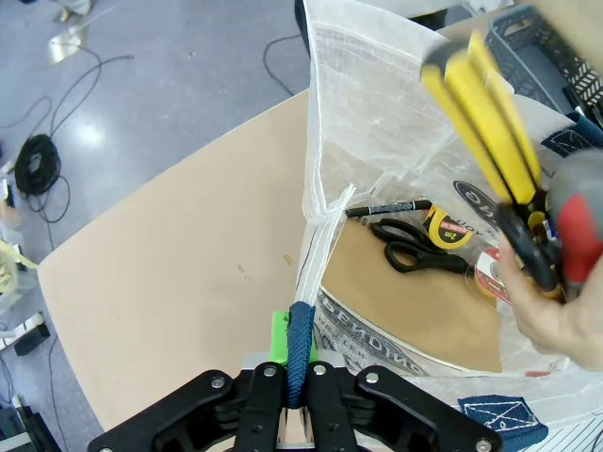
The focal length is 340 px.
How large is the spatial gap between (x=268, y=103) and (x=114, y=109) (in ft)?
2.627

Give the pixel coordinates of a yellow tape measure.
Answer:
(448, 226)

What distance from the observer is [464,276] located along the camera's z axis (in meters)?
0.349

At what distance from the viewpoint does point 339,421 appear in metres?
0.081

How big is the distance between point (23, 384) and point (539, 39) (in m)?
2.475

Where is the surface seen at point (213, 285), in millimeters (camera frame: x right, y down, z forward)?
(-106, 68, 406)

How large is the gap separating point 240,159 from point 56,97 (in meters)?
1.899

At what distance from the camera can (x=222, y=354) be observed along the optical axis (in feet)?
1.287

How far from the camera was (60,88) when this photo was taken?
5.108 ft

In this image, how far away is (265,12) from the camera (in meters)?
1.491

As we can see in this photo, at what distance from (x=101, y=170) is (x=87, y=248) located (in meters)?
1.223

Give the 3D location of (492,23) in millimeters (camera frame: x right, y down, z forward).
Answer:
(210, -226, 283)

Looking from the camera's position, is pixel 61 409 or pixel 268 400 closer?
pixel 268 400

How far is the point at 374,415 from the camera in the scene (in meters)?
0.096

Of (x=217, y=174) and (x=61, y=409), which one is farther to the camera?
(x=61, y=409)

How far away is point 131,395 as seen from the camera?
15.41 inches

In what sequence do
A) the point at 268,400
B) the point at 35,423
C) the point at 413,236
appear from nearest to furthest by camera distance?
the point at 268,400 < the point at 413,236 < the point at 35,423

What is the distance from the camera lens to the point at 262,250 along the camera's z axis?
16.05 inches
